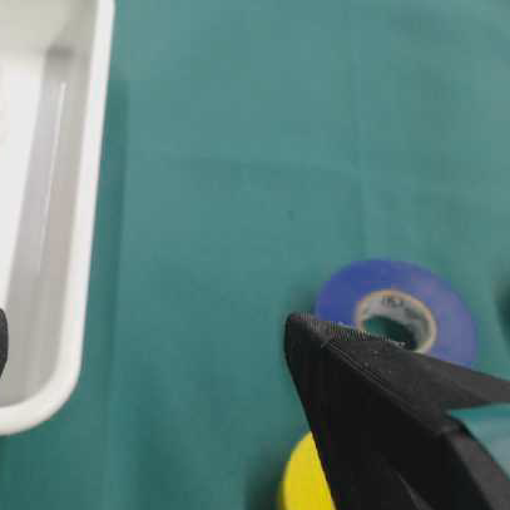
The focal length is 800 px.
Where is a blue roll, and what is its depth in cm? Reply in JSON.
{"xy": [399, 291], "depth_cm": 37.9}
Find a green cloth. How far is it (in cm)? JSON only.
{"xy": [291, 140], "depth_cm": 45.3}
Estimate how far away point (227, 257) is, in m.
0.407
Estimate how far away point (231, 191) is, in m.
0.431
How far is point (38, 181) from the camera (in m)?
0.429
